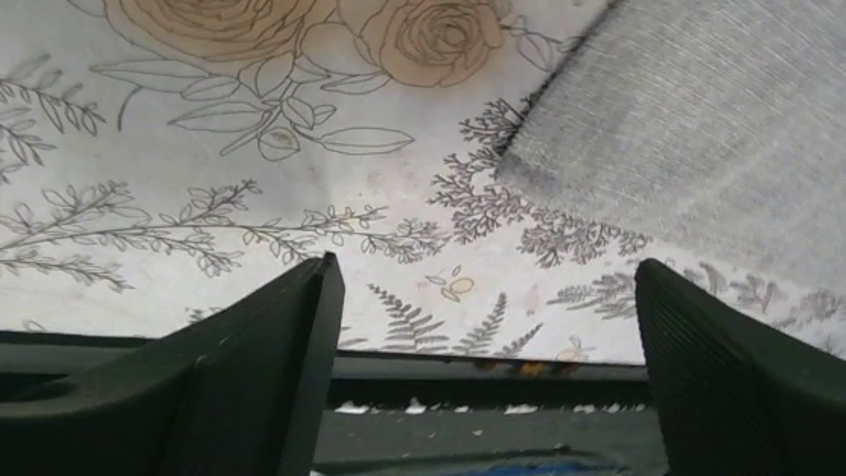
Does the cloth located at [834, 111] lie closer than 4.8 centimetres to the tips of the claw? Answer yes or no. no
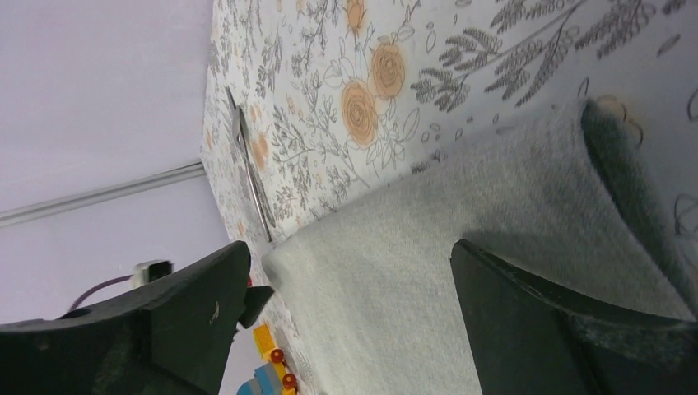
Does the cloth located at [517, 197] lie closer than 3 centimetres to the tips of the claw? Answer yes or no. no
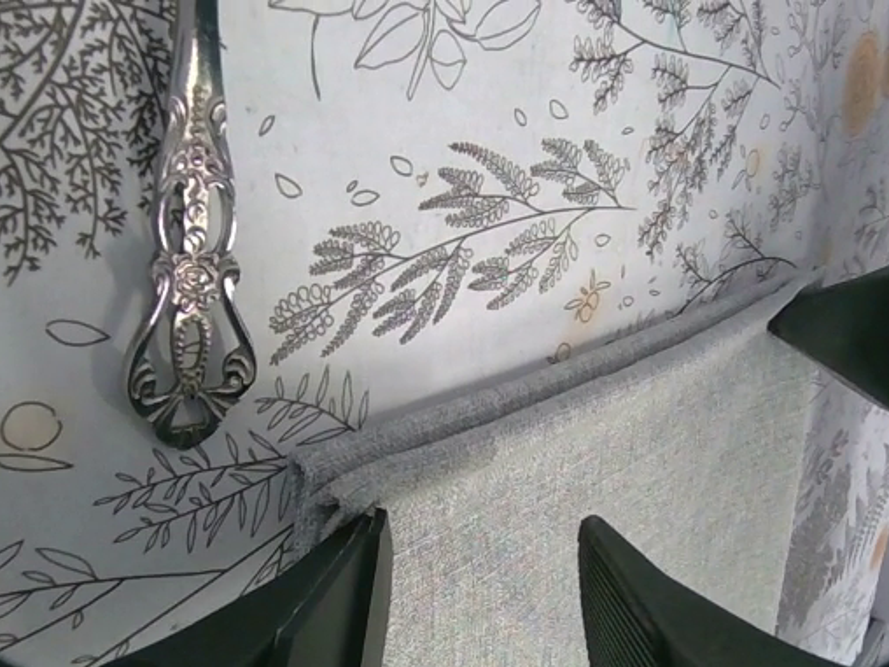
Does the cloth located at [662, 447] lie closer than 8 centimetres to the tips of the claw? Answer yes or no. no
